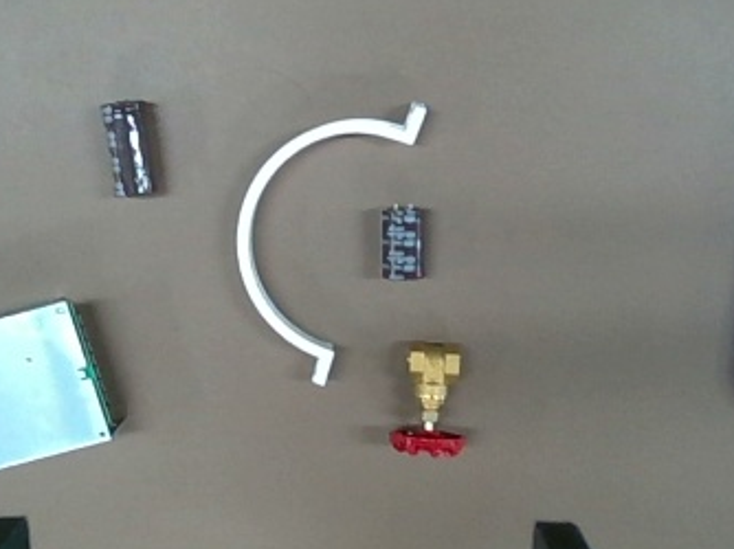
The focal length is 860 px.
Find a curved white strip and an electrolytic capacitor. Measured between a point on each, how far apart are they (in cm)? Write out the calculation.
Curved white strip: at (403, 132), depth: about 55.1 cm
Electrolytic capacitor: at (124, 117), depth: about 55.0 cm
Offset in the image plane: about 18.1 cm
Depth offset = 55.1 - 55.0 = 0.1 cm
Total distance = sqrt(offset in the image plane^2 + depth offset^2) = sqrt(18.1^2 + 0.1^2) = 18.1 cm
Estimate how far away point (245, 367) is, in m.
0.598
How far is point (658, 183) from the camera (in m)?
0.581
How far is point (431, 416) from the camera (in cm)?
57.7
